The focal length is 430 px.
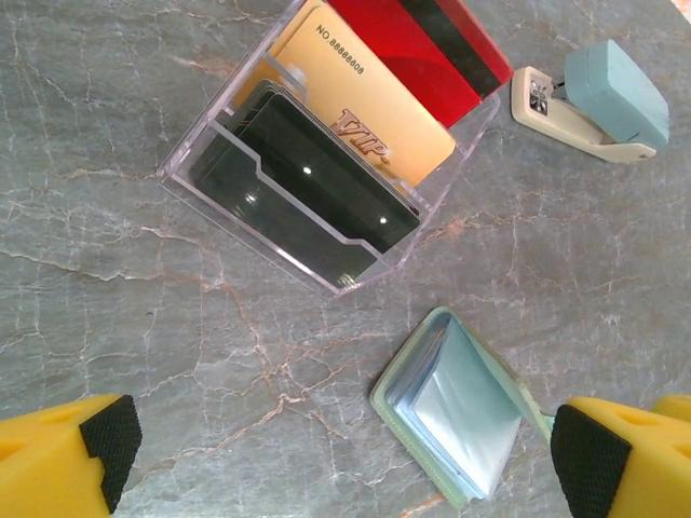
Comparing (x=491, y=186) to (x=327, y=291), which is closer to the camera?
(x=327, y=291)

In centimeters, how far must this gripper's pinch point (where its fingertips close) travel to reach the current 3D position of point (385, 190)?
11.5

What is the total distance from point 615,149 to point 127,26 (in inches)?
14.46

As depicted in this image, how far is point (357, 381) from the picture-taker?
0.233 m

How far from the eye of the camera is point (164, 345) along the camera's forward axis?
0.183m

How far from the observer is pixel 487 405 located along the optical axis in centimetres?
26.8

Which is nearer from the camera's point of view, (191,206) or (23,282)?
(23,282)

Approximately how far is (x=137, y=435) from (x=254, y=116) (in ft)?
0.393

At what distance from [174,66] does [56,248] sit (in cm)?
9.4

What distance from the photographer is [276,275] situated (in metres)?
0.211

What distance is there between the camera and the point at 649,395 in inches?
15.90

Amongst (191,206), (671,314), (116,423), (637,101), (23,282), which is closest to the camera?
(116,423)

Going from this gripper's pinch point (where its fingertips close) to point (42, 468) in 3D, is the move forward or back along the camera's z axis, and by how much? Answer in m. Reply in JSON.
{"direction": "back", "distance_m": 0.027}

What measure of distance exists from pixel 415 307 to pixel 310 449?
0.100 m

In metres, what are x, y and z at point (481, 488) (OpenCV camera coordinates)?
(0.086, 0.139, 0.257)

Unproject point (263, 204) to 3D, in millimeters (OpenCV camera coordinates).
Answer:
(-34, -25, 189)

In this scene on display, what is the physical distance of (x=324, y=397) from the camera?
0.728ft

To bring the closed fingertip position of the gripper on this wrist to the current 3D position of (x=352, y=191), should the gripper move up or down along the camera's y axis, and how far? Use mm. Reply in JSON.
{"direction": "up", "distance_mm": 64}

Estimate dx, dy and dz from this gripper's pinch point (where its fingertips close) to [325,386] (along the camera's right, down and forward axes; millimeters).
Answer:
(-9, 32, 129)

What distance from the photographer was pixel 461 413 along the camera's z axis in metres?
0.257

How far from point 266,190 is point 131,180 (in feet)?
0.188

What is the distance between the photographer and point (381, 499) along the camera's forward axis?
23.8 cm

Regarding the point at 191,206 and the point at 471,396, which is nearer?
the point at 191,206

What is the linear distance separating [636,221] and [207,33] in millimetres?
411

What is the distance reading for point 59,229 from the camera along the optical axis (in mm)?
165

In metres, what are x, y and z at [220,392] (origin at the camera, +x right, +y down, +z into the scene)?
(-0.055, 0.061, 0.195)

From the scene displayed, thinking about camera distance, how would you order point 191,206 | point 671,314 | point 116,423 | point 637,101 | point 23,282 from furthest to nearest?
point 671,314, point 637,101, point 191,206, point 23,282, point 116,423
